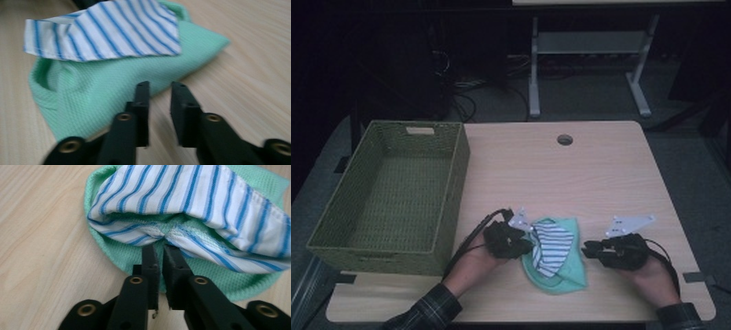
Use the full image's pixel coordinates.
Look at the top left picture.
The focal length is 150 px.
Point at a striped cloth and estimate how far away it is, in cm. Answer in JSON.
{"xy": [106, 31], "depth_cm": 13.7}
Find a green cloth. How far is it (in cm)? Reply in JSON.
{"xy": [103, 93], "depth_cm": 10.0}
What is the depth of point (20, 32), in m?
0.199
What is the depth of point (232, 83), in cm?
13.4
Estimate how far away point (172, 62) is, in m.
0.130
